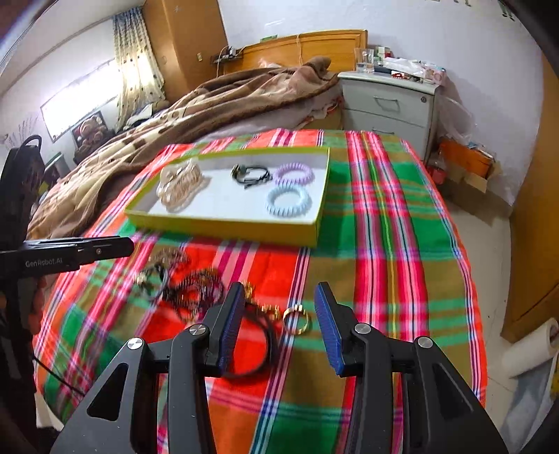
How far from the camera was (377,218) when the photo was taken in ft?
0.69

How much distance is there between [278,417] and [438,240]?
0.705 ft

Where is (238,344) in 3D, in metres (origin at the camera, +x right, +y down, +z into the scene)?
(-0.031, 0.086, 0.151)

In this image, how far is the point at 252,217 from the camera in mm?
243

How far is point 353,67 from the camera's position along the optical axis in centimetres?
88.2

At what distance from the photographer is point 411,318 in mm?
137

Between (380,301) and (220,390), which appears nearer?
(220,390)

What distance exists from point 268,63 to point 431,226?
67.77 inches

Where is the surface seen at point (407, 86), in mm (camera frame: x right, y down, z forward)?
(463, -531, 526)

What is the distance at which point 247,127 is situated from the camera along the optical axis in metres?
0.61

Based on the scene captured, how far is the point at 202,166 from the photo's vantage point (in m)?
0.35

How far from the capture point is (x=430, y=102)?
509mm

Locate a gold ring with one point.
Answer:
(296,320)

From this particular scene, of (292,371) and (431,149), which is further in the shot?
(431,149)

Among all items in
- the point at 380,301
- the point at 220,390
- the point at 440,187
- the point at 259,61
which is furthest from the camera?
the point at 259,61

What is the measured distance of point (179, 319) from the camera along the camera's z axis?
0.17 metres

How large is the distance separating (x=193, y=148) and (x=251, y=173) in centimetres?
21.8

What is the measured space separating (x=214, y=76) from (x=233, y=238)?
2139 millimetres
